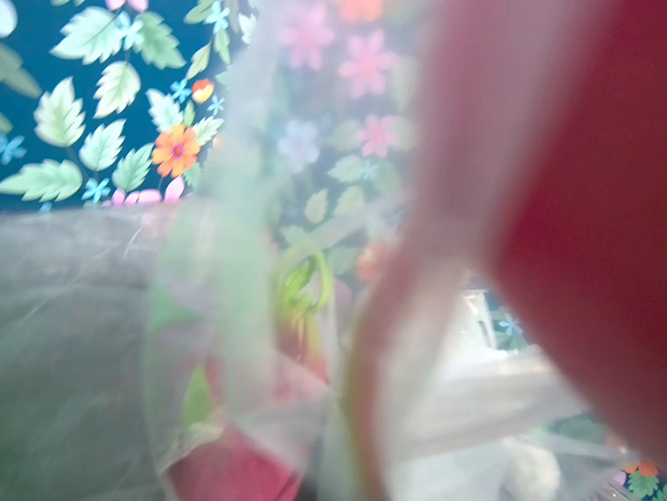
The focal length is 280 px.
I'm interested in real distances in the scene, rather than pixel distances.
measured distance the point at column 72, row 459 to the point at column 67, row 160: 13 in
the point at column 347, row 453 camera range: 3 in
the point at column 138, row 347 distance from viewpoint: 11 in
the point at column 72, row 459 vs the point at column 67, row 160 nearer: The point at column 72, row 459
which farther the point at column 181, row 32 or the point at column 141, row 425: The point at column 181, row 32
depth reading for the point at column 169, row 122: 18 in
3D distance between the point at column 169, row 122 and the point at column 141, row 425: 16 in
spatial distance the point at column 347, row 453 to the point at column 181, row 32: 20 in
